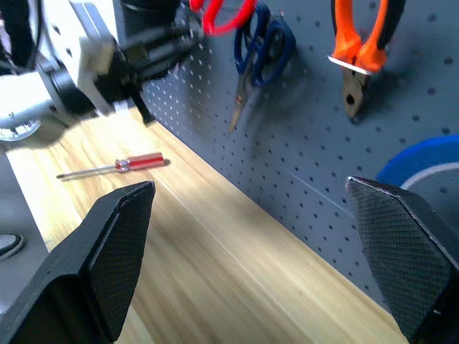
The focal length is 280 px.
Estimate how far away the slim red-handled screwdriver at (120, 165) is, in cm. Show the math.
Actual size ≈ 18.7 cm
Edges: (57, 177), (162, 158)
Size in the image = √((162 - 57)² + (177 - 158)²) = 107 px
Depth = focal length · actual size / size in the image = 280 · 18.7 / 107 = 48.9 cm
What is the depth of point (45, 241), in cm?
39.0
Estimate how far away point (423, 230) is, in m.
0.07
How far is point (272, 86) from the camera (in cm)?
35.2
